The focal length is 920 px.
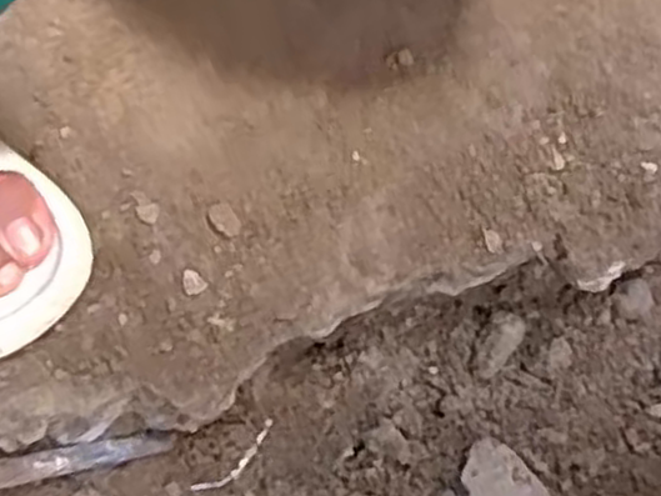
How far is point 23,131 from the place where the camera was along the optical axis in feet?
1.59

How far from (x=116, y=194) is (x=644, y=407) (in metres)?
0.32

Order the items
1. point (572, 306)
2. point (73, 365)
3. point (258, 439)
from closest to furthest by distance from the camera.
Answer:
1. point (73, 365)
2. point (258, 439)
3. point (572, 306)

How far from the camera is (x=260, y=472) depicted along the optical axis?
48.2cm

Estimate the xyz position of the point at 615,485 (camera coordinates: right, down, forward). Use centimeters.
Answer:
(15.7, 13.1, 49.5)

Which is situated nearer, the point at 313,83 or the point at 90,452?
the point at 90,452

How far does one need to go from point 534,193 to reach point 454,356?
0.352 feet

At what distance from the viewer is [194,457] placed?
46.6cm

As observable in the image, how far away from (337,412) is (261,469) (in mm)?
51

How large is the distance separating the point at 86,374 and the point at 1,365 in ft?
0.13

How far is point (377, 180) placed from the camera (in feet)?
1.55

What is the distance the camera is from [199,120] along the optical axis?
1.605 ft

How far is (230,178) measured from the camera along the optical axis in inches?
18.70

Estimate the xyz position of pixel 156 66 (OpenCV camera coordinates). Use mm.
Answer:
(-92, -95, 500)

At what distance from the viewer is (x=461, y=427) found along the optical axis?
50.3 centimetres

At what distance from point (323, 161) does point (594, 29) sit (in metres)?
0.17

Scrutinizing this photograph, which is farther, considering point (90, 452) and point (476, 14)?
point (476, 14)

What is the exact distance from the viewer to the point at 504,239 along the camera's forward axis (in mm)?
457

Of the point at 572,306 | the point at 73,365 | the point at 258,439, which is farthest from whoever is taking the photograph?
the point at 572,306

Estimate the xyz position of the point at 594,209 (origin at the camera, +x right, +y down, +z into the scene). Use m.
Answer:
(0.133, -0.019, 0.463)

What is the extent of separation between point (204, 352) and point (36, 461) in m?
0.09

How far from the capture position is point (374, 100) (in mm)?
492

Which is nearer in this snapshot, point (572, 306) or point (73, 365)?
point (73, 365)
